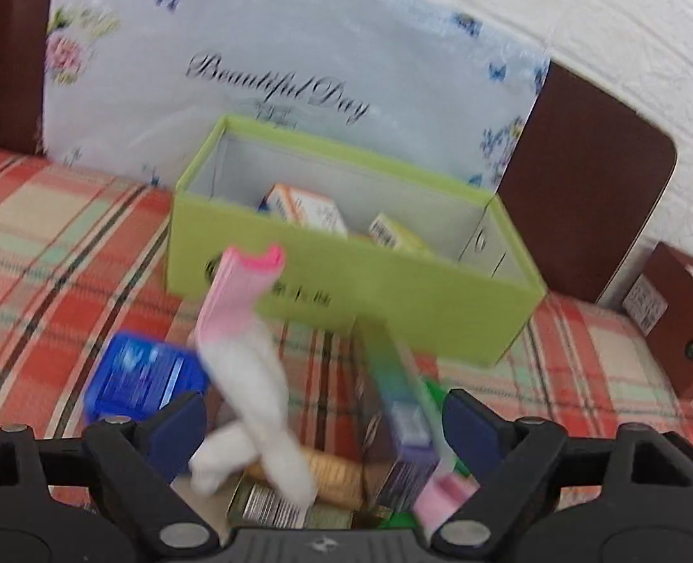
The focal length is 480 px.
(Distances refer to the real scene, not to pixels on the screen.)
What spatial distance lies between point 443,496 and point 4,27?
1.874ft

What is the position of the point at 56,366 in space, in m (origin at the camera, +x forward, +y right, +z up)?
(0.258, -0.183, -0.054)

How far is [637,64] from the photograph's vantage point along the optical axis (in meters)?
0.416

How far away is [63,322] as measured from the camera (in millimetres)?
286

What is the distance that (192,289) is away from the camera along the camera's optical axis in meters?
0.337

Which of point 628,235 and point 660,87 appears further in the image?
point 628,235

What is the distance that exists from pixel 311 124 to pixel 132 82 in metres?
0.183

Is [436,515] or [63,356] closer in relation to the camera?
[436,515]

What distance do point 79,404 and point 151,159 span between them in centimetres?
28.9

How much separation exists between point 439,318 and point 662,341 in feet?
1.158

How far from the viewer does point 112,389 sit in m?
0.208

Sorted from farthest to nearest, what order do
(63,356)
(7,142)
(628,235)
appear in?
(628,235), (7,142), (63,356)

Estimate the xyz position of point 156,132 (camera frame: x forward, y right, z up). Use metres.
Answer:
(0.434, -0.189, 0.149)

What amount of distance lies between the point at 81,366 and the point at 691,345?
602mm

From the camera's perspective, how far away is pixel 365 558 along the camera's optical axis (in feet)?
0.187

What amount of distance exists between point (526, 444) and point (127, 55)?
456 millimetres

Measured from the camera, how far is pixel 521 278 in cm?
37.7

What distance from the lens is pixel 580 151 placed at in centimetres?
45.5

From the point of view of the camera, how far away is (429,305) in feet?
1.142

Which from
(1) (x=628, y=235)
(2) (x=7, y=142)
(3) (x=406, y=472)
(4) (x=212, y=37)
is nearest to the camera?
(3) (x=406, y=472)

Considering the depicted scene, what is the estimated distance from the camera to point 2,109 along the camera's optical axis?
0.400 meters

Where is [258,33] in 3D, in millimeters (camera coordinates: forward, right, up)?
(383, -77, 223)

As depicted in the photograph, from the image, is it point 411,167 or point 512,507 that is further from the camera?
point 411,167
